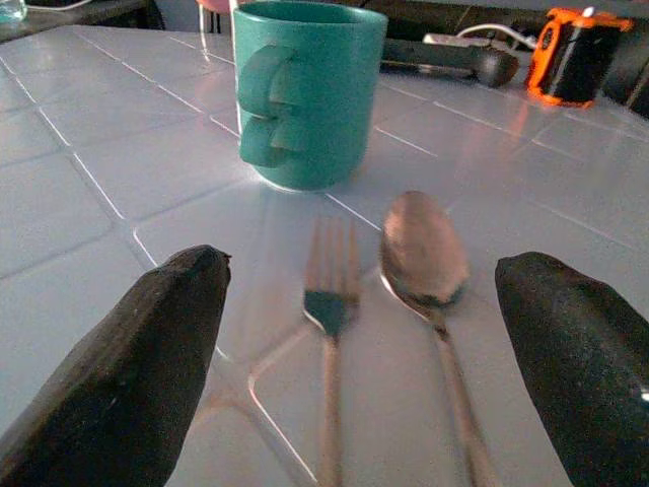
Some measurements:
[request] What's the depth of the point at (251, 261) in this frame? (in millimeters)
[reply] 188 mm
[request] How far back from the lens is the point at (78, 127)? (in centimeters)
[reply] 29.8 cm
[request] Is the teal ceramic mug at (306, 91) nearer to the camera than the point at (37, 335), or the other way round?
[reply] the point at (37, 335)
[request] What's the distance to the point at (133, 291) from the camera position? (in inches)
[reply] 2.8 in
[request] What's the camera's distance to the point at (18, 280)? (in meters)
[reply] 0.168 m
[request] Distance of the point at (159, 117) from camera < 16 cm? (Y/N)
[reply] N
